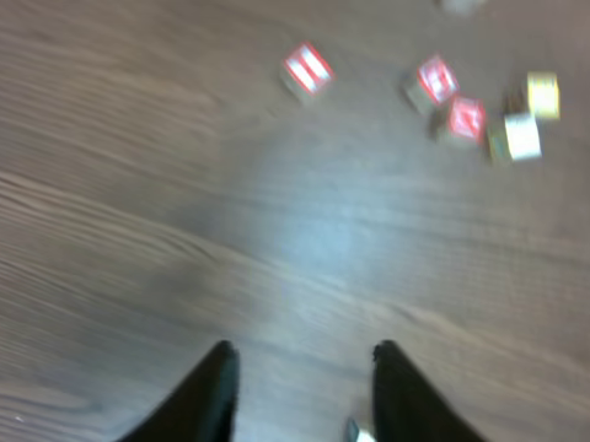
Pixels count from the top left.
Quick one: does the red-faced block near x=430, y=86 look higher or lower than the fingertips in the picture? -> In the picture, the red-faced block near x=430, y=86 appears higher than the fingertips.
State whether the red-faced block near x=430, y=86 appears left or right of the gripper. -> Pretty sure it's right.
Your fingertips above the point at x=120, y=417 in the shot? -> Yes.
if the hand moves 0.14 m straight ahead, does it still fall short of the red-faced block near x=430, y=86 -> yes
